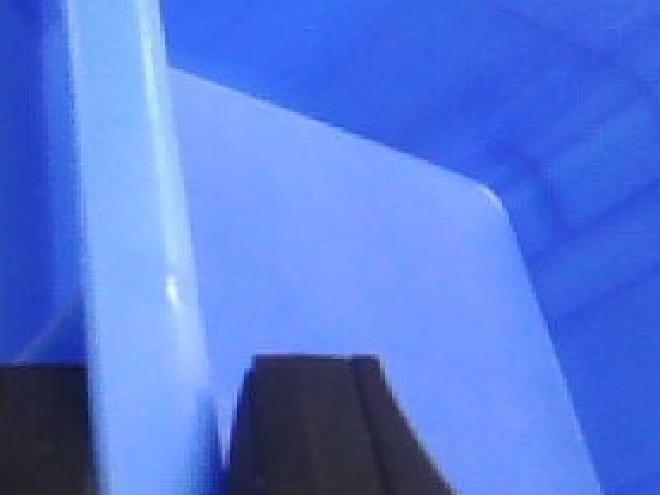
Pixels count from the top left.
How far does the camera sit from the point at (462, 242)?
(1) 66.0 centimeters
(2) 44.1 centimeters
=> (2) 44.1 centimeters
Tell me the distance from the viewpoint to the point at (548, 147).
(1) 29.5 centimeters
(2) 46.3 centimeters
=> (2) 46.3 centimeters
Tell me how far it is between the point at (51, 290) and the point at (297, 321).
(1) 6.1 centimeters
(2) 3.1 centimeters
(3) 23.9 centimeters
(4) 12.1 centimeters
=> (3) 23.9 centimeters
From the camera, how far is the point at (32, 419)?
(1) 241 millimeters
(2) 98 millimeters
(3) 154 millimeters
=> (2) 98 millimeters
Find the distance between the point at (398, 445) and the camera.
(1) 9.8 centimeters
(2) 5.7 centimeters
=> (1) 9.8 centimeters
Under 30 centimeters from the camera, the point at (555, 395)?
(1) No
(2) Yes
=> (1) No
